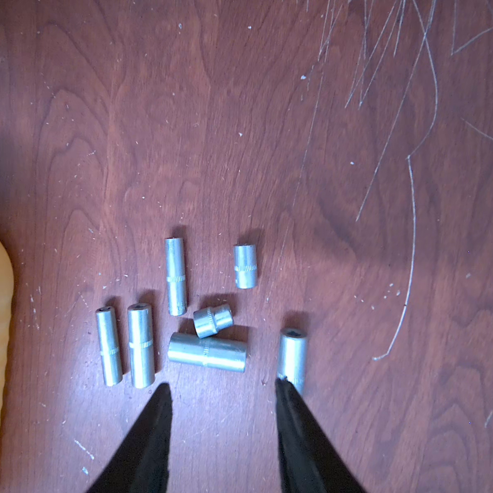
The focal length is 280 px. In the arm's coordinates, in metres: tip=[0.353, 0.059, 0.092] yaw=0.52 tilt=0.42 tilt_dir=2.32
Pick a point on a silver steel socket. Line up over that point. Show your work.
Silver steel socket: pixel (212, 353)
Going straight down, the gripper lands at: (244, 321)
Error right in the image: about -0.017 m
Error up in the image: about -0.014 m
Image right, in the arm's axes = (cos(yaw), sin(yaw)) = (cos(0.52), sin(0.52)) = (0.868, 0.497)
Image up, in the arm's axes = (-sin(yaw), cos(yaw)) = (-0.497, 0.868)
Move = error right * image right + error up * image up = -0.017 * (0.868, 0.497) + (-0.014) * (-0.497, 0.868) = (-0.008, -0.021) m
Target = tip + move = (0.353, 0.059) + (-0.008, -0.021) = (0.345, 0.038) m
Distance to move = sqrt((-0.008)^2 + (-0.021)^2) = 0.022 m
Lined up before the move (within 0.02 m)? 0.022 >= 0.02, so no
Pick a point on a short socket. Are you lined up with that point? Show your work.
Short socket: pixel (214, 317)
Going straight down, the gripper lands at: (244, 321)
Error right in the image: about -0.016 m
Error up in the image: about 0.006 m
Image right, in the arm's axes = (cos(yaw), sin(yaw)) = (cos(0.52), sin(0.52)) = (0.868, 0.497)
Image up, in the arm's axes = (-sin(yaw), cos(yaw)) = (-0.497, 0.868)
Move = error right * image right + error up * image up = -0.016 * (0.868, 0.497) + 0.006 * (-0.497, 0.868) = (-0.017, -0.003) m
Target = tip + move = (0.353, 0.059) + (-0.017, -0.003) = (0.336, 0.056) m
Distance to move = sqrt((-0.017)^2 + (-0.003)^2) = 0.017 m
Lined up (within 0.02 m)? 0.017 < 0.02, so yes
